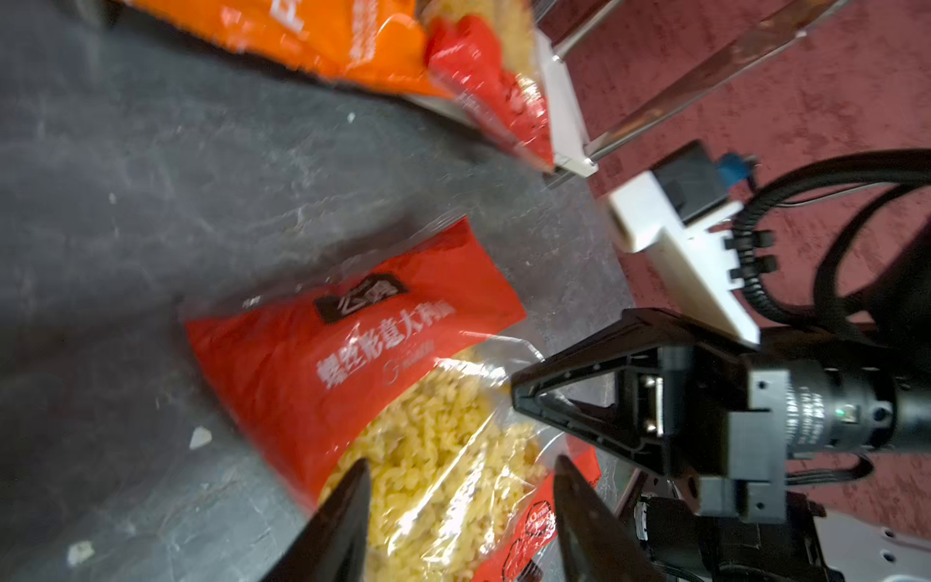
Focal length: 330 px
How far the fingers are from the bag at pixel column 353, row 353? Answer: Around 3.4 in.
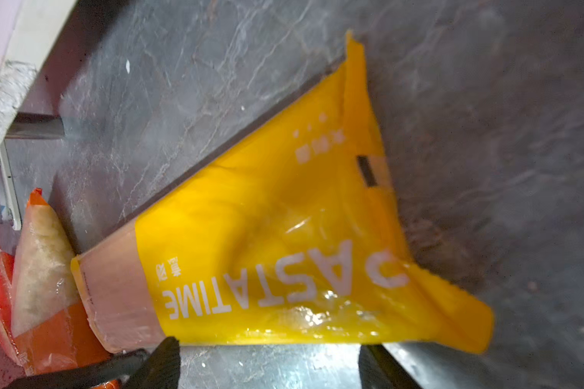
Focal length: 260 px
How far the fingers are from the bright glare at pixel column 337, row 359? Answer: Around 1.7 in.
